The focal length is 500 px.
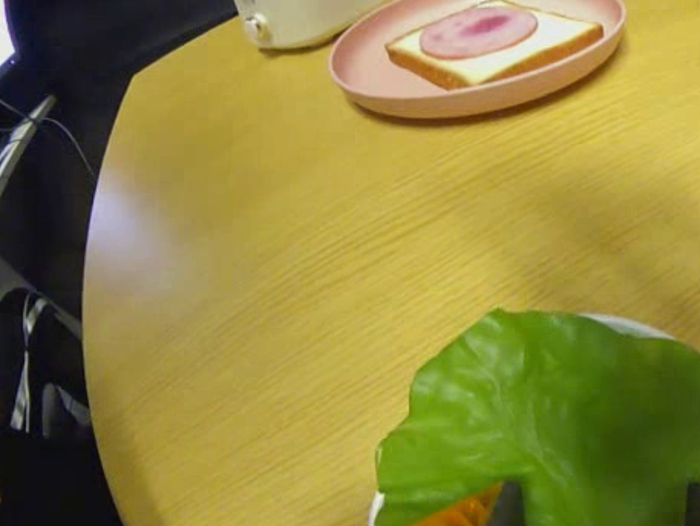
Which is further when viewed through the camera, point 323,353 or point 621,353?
point 323,353

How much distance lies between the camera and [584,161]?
24.3 centimetres

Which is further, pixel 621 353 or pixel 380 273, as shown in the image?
pixel 380 273

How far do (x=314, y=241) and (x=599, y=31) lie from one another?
0.776 feet

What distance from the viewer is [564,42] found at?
0.28 metres

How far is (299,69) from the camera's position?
0.45 metres

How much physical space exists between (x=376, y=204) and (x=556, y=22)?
192mm

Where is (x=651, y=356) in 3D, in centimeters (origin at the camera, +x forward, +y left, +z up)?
(13.4, -9.3, -3.4)

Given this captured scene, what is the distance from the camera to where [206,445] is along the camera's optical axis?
241mm

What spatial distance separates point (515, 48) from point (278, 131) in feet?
0.62

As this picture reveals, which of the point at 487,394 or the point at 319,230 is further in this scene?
the point at 319,230

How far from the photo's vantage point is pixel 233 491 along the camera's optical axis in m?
0.22

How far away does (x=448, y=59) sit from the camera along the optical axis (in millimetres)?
308

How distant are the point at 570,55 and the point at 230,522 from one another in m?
0.36

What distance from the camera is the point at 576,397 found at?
0.459 feet

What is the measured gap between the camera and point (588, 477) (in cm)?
12.6

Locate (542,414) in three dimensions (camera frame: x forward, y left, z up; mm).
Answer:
(143, -58, -55)

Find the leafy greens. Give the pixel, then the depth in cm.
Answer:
[570,448], 13.4 cm
